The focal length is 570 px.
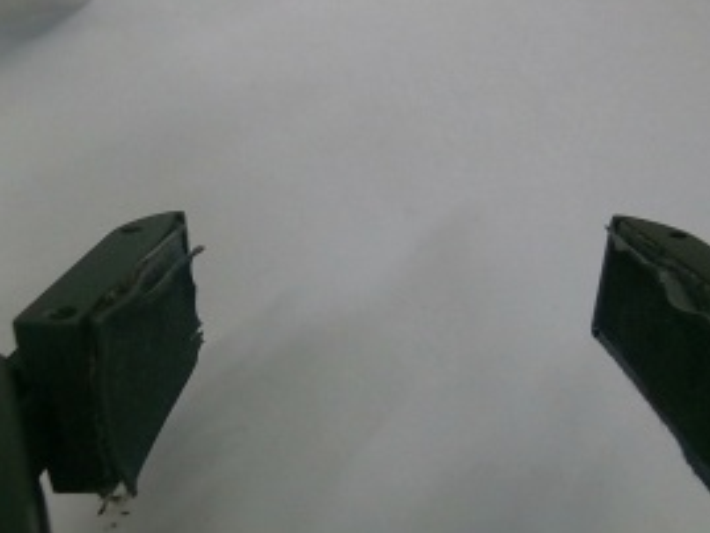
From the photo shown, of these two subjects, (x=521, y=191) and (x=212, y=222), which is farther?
(x=521, y=191)

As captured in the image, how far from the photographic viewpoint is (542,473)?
126 millimetres

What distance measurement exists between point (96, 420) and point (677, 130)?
19.0 centimetres

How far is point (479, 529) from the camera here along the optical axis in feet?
0.39

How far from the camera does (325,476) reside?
0.386 feet

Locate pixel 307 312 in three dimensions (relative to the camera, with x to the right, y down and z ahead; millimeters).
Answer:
(-11, 11, 133)

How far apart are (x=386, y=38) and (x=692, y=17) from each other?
0.416 feet

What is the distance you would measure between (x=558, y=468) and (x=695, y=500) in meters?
0.03

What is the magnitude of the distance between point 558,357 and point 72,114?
137 millimetres

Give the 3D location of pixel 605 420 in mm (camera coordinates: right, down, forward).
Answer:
(59, 36, 135)

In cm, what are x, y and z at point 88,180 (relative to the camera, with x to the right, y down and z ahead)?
(-6.5, -2.1, 13.9)

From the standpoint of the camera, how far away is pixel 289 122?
15.8 centimetres

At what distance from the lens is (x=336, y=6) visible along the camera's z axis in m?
0.18

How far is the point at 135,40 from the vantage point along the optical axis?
162 millimetres

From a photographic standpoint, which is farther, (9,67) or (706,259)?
(9,67)

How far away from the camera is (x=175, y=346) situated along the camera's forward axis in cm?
8.7

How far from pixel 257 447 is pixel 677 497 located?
9.5 cm

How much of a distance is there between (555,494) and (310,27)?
0.480 ft

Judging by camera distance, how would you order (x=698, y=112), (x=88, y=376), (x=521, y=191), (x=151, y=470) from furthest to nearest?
(x=698, y=112), (x=521, y=191), (x=151, y=470), (x=88, y=376)

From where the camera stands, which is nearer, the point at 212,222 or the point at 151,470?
the point at 151,470

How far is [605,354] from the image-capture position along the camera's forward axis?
143 millimetres

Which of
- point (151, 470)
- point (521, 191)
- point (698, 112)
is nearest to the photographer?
point (151, 470)

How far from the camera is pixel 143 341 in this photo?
7.7cm
